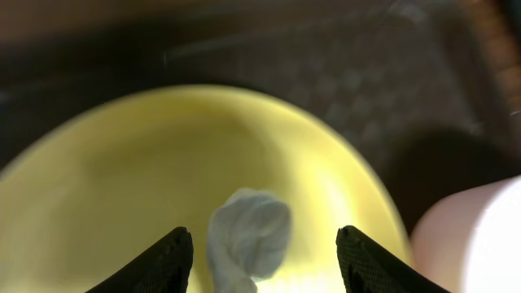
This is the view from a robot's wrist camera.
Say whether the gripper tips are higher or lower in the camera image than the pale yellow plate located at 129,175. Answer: lower
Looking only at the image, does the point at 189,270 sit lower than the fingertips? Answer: yes
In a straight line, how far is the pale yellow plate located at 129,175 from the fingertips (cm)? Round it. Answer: 7
